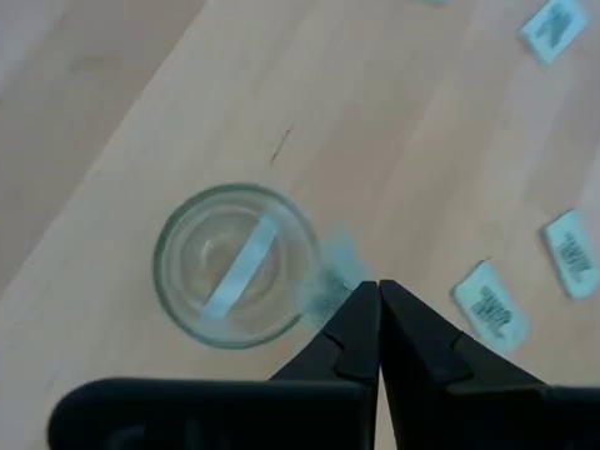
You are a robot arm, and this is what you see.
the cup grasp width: 8.7 centimetres
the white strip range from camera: 21.6 centimetres
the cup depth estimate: 20.8 centimetres
